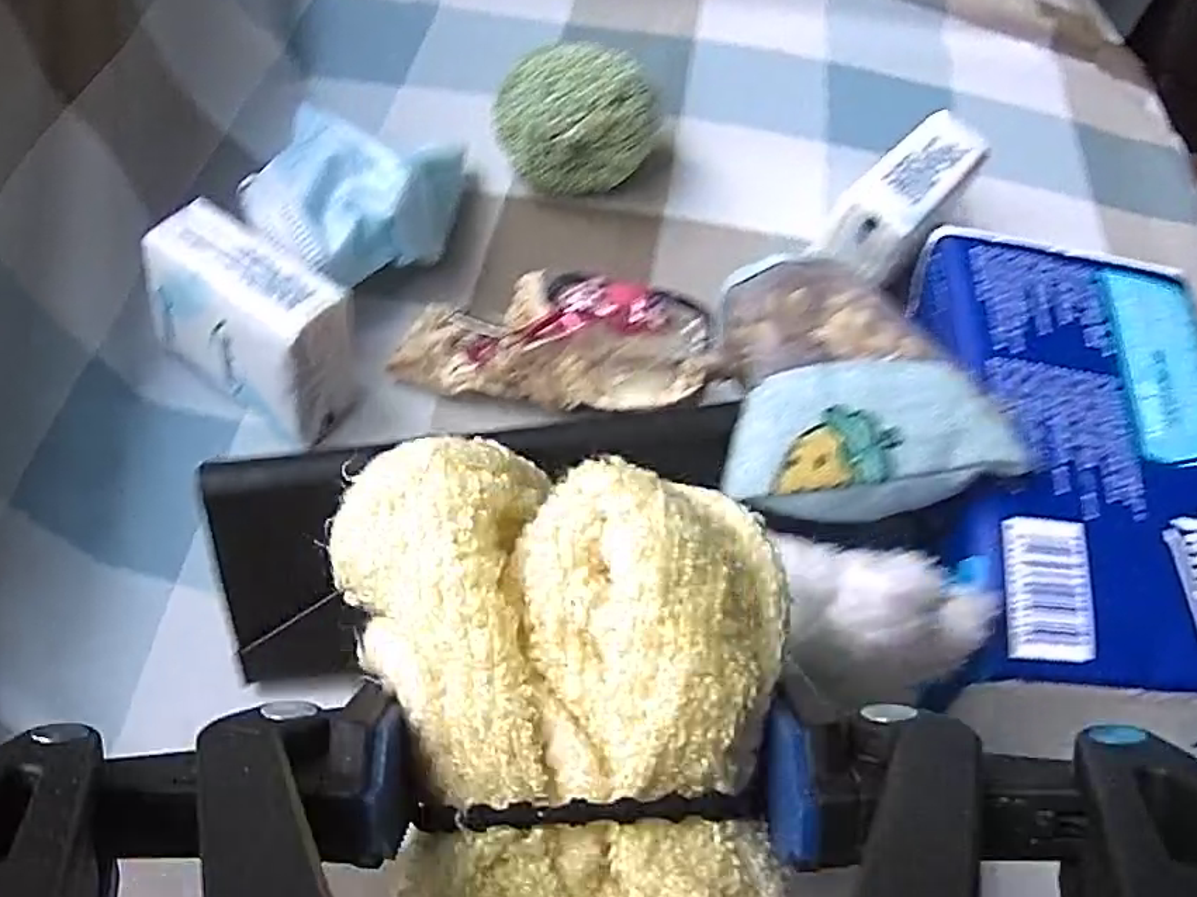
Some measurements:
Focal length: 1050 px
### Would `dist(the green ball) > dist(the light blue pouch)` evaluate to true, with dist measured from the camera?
yes

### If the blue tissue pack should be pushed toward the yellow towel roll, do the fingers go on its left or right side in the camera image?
right

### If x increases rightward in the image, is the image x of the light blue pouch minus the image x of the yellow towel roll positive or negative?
positive

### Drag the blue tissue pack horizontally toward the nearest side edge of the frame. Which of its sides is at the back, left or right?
left

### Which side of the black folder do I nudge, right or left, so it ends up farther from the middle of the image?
right

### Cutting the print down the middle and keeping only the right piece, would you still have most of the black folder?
no

